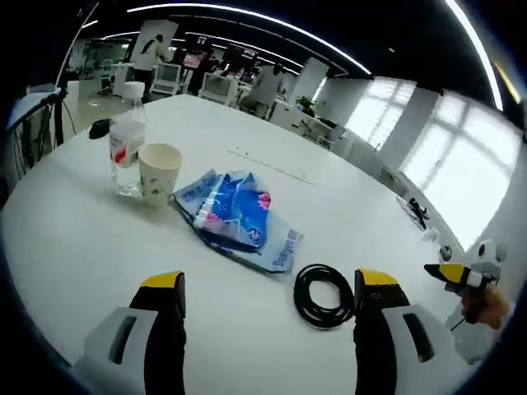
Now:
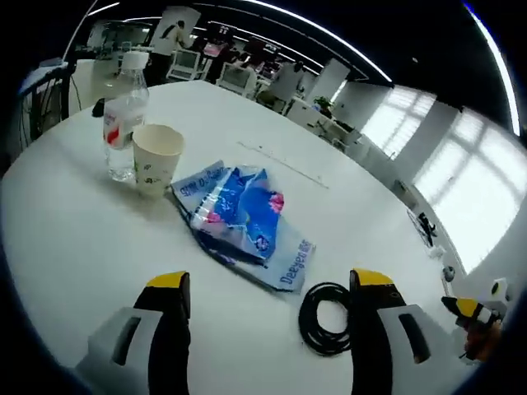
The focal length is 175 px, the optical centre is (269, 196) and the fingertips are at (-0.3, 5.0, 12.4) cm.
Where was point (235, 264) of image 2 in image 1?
[233, 253]
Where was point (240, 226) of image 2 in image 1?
[234, 221]
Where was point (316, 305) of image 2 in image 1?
[308, 285]
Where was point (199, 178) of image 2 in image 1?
[196, 186]
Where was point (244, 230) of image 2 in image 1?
[238, 224]
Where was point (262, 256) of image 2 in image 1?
[255, 244]
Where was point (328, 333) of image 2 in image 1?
[323, 309]
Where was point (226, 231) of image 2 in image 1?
[223, 226]
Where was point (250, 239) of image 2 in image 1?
[244, 231]
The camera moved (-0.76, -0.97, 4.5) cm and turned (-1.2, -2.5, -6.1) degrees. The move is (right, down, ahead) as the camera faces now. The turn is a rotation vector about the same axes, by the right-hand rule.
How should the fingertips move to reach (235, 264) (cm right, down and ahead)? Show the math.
Same point in image 1: (233, 253)
Lens distortion: too large to triangulate
Estimated depth: about 18.9 cm
Right of the camera: about -4.0 cm
Down from the camera: about 7.9 cm
From the fingertips = (right, down, depth) - fingertips = (-4.0, 7.9, 18.9) - (-0.3, 5.0, 12.4) = (-3.7, 2.9, 6.5) cm
Is that point where the fingertips would close? no
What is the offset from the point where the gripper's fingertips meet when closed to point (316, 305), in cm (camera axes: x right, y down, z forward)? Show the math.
Same point in image 1: (308, 285)
Lens distortion: too large to triangulate
Estimated depth: about 19.4 cm
Right of the camera: about 6.3 cm
Down from the camera: about 14.6 cm
From the fingertips = (right, down, depth) - fingertips = (6.3, 14.6, 19.4) - (-0.3, 5.0, 12.4) = (6.6, 9.6, 7.0) cm
Is that point where the fingertips would close? no
